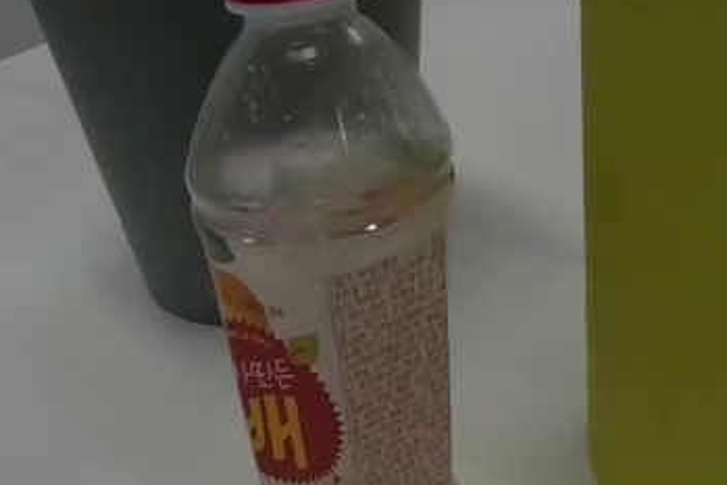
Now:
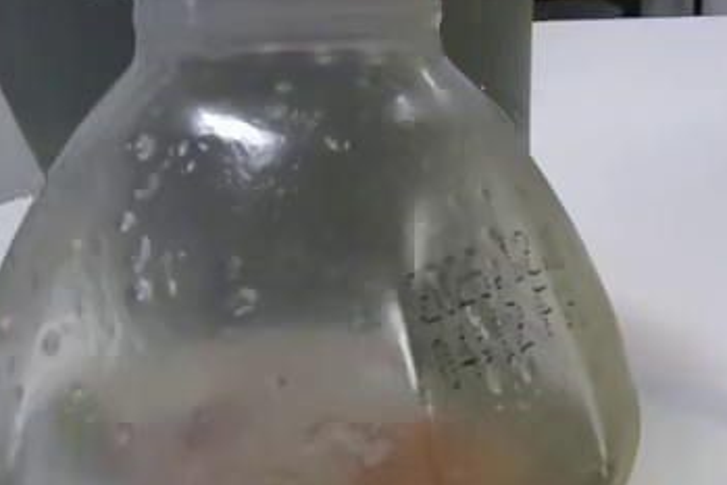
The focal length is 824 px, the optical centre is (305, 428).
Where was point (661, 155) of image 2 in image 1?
[536, 67]
